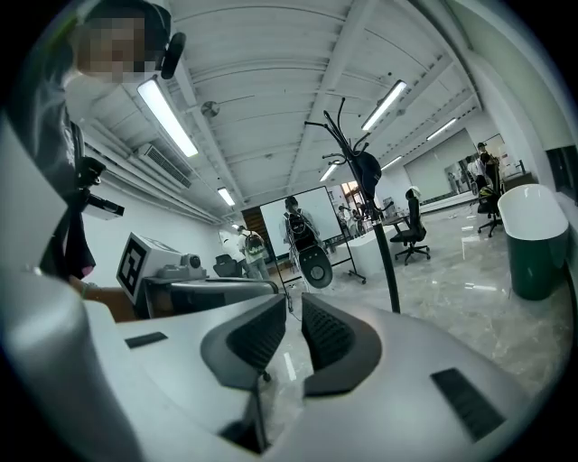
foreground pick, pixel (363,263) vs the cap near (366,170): The cap near (366,170).
